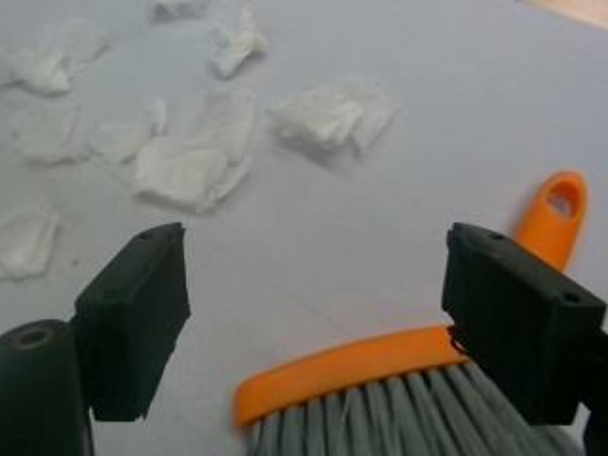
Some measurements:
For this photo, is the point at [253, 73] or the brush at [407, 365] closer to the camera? The brush at [407, 365] is the nearer one.
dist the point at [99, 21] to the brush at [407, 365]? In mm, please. About 299 millimetres, straight-line.
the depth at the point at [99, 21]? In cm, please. That's 28.4 centimetres.
